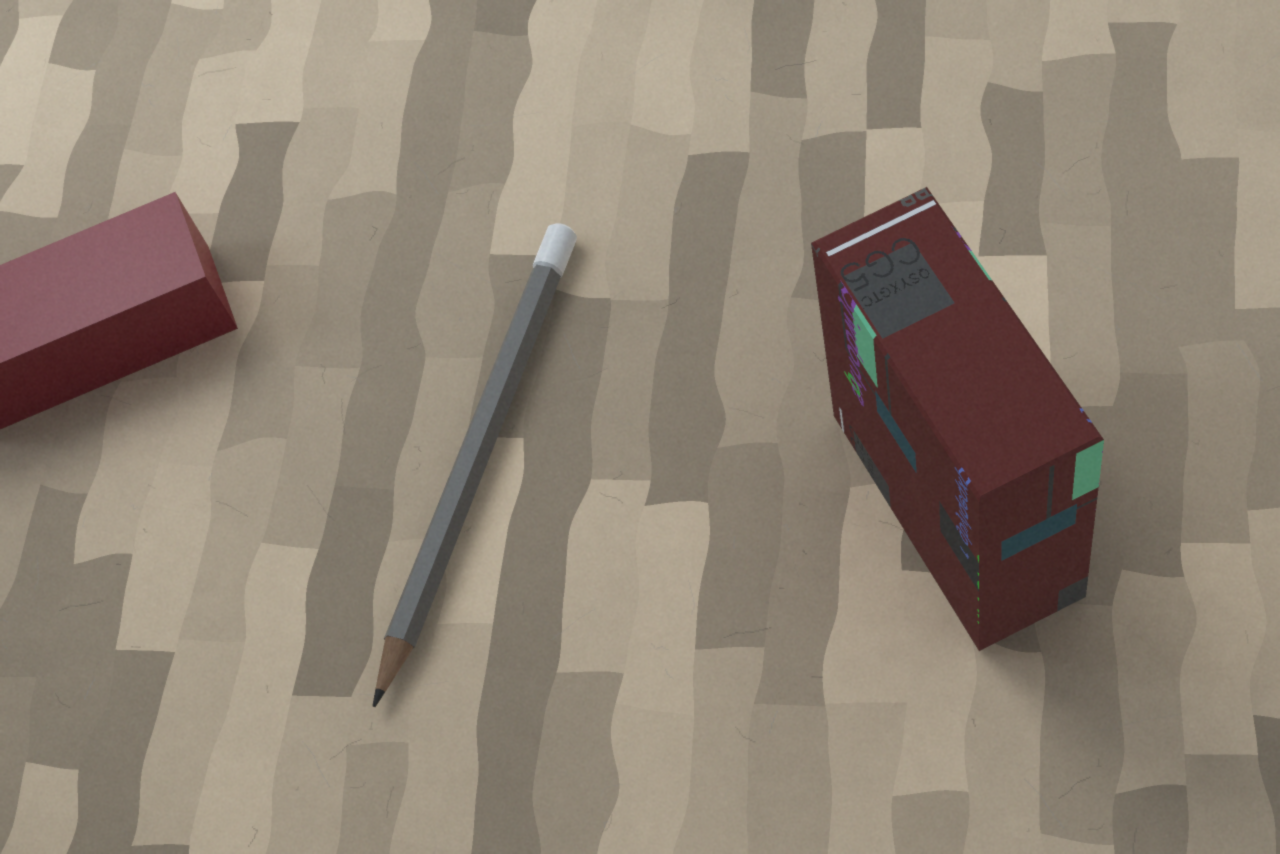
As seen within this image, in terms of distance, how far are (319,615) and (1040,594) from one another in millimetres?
176

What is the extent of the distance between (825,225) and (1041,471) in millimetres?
148

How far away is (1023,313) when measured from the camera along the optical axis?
50.6 cm

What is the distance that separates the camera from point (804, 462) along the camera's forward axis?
49.5cm

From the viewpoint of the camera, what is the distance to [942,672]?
46.3 centimetres

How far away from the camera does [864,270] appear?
1.393 ft

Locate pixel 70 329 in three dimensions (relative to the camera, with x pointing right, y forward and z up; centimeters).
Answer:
(-14.8, 51.6, 2.5)

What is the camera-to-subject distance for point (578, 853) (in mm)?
456

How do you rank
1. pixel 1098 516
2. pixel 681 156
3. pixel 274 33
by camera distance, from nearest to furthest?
1. pixel 1098 516
2. pixel 681 156
3. pixel 274 33

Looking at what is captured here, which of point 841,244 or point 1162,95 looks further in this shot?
point 1162,95

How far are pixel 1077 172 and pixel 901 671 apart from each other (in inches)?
5.82

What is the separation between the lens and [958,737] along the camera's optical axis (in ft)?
1.494

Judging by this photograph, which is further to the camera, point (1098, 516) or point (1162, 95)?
point (1162, 95)

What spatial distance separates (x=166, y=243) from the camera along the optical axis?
524 mm

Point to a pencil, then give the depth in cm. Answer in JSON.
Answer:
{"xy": [474, 454], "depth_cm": 50.1}

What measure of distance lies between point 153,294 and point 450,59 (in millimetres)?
117

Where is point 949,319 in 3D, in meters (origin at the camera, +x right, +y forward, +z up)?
(0.065, 0.416, 0.023)

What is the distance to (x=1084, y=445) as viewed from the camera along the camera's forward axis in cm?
39.8
